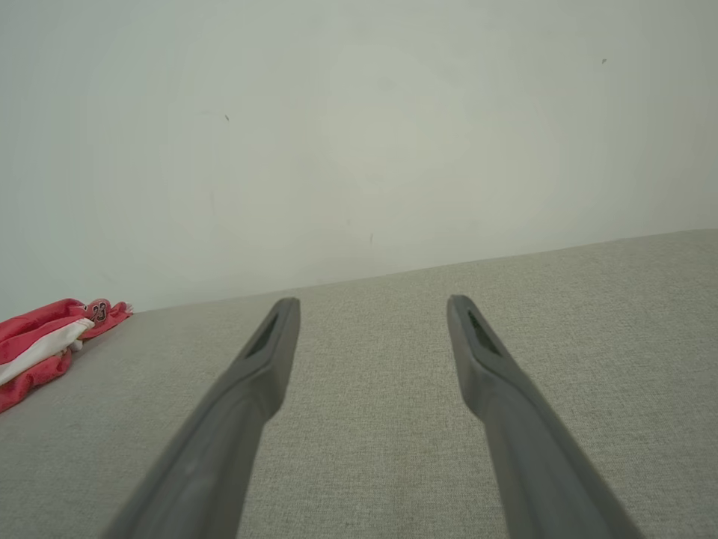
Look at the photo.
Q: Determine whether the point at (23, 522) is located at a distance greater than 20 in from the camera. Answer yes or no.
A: No.
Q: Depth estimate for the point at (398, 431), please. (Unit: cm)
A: Around 24.0 cm.
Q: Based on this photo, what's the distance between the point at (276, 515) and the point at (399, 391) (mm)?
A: Around 115 mm.
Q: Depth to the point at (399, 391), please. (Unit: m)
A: Around 0.271 m.
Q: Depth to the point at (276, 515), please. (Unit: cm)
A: Around 21.2 cm.
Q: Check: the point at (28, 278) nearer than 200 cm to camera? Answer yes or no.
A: Yes.
